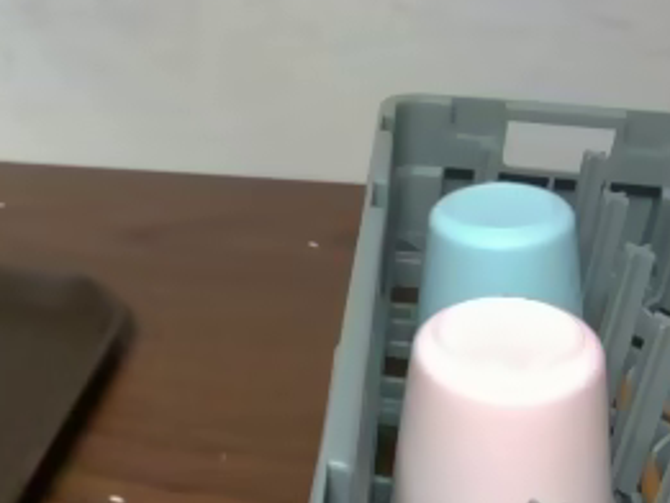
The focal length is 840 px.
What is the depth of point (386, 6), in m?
0.555
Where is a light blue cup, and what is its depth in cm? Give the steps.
Location: (499, 255)
Endpoints: (425, 255), (576, 246)
Size in pixels = √((576 - 425)² + (255 - 246)²) = 151 px
Physical size ≈ 5.6 cm
Distance from the camera = focal length × physical size / size in pixels = 840 × 5.6 / 151 = 31.2 cm
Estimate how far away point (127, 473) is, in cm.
35.1
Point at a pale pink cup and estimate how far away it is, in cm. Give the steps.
Location: (504, 434)
Endpoints: (396, 458), (607, 458)
Size in pixels = 607 - 396 = 211 px
Physical size ≈ 6.2 cm
Distance from the camera = focal length × physical size / size in pixels = 840 × 6.2 / 211 = 24.7 cm
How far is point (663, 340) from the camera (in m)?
0.286
